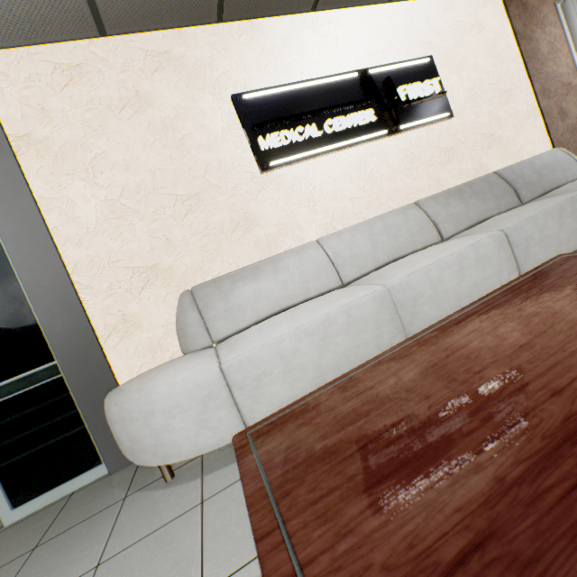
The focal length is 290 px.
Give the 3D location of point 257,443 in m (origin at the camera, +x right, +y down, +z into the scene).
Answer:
(-0.08, 0.41, 0.77)

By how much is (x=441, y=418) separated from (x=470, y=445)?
91mm

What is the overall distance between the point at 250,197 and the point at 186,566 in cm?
247

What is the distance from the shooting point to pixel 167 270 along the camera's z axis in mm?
2432

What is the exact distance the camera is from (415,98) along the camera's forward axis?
322 centimetres

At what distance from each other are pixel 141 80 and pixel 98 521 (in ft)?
10.6

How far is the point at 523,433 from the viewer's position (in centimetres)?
48

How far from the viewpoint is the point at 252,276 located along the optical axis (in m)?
2.43

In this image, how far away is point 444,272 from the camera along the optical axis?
2115 millimetres

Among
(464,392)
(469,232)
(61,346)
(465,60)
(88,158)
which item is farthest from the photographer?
(465,60)

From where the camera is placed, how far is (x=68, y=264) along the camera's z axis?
2.23 metres

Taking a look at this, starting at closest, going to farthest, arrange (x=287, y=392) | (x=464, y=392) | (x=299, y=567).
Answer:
(x=299, y=567)
(x=464, y=392)
(x=287, y=392)

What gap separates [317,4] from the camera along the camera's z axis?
2.89m

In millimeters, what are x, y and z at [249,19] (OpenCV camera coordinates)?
(-376, -2580, 2766)

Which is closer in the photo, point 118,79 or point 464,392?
point 464,392

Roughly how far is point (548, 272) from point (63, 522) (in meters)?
2.97

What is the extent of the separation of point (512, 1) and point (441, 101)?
6.86ft

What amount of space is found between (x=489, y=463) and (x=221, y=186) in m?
2.63

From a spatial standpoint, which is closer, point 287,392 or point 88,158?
point 287,392

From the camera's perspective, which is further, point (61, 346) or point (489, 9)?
point (489, 9)

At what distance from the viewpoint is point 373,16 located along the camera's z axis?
3195mm

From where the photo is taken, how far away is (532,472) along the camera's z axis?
41 cm

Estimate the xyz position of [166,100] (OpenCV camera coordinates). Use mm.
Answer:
(-1064, -1638, 2514)
